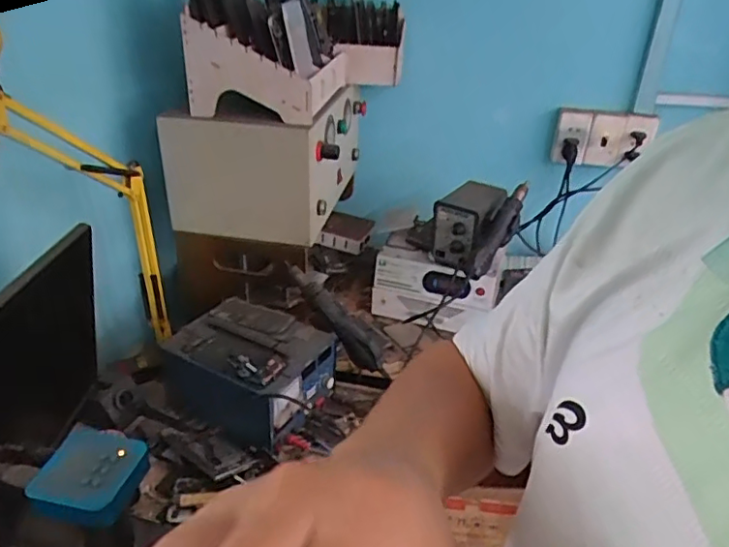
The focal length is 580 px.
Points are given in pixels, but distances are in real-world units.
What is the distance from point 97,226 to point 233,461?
44.8 centimetres

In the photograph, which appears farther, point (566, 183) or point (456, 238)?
point (566, 183)

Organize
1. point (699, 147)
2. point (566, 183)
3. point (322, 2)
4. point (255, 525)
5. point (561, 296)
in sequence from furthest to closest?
point (566, 183) > point (322, 2) > point (561, 296) > point (699, 147) > point (255, 525)

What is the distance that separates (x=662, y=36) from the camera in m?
1.173

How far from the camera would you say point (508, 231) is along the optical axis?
1.080m

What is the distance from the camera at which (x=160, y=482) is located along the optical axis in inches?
33.91

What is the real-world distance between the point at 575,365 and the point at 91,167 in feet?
2.438

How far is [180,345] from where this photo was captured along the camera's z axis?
94.3cm

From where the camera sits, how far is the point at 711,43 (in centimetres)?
117.6

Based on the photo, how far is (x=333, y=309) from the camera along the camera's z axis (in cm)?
100.1

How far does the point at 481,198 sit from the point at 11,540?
2.950ft

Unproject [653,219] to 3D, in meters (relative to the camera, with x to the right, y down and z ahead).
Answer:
(0.134, -0.025, 0.271)

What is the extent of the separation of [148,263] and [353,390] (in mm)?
481

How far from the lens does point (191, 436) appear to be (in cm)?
89.2

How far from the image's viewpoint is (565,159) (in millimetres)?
1305

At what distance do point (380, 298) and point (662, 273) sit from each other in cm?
99.3

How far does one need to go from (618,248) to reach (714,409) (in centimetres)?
10.0

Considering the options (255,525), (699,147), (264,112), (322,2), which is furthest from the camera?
(322,2)

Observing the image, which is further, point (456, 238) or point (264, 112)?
point (456, 238)

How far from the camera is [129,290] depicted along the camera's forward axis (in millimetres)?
1183

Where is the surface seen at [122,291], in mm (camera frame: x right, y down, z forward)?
(-491, 37, 1172)

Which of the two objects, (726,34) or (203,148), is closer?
(203,148)

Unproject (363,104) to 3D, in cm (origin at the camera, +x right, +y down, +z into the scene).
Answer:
(-0.2, -37.3, 127.3)
